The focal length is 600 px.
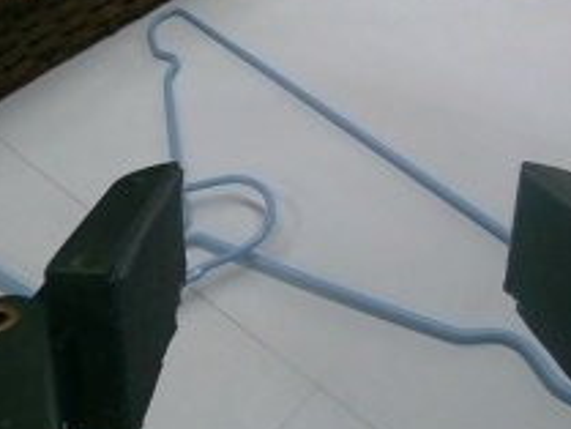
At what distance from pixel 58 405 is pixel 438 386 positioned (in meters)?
0.182

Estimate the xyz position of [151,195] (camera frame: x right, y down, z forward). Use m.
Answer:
(-0.019, -0.003, 0.086)

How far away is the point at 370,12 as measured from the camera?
38.4cm

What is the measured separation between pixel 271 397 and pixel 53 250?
0.138 meters

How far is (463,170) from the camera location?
28.1 cm

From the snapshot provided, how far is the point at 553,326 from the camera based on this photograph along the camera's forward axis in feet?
0.292

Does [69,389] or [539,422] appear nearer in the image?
[69,389]

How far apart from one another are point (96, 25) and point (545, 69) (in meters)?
0.295

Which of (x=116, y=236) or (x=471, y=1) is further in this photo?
(x=471, y=1)

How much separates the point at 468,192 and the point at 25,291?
8.20 inches

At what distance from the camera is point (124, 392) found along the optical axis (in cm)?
7.3

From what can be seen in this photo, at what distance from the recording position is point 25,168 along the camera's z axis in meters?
0.341

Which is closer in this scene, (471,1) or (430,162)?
(430,162)

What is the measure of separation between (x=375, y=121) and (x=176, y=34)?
0.174 metres

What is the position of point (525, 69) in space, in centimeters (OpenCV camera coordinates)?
(13.3, -8.0, 32.1)

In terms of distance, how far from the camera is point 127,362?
7.2 cm

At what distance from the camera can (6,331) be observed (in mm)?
65

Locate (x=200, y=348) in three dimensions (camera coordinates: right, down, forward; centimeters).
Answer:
(-3.4, 5.4, 24.4)

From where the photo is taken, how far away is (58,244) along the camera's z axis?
29.6 centimetres

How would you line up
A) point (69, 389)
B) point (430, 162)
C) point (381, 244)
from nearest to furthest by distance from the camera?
1. point (69, 389)
2. point (381, 244)
3. point (430, 162)

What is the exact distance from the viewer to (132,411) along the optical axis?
0.075m

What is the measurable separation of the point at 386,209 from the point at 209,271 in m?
0.086

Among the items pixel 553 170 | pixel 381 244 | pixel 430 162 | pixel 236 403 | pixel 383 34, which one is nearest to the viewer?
pixel 553 170
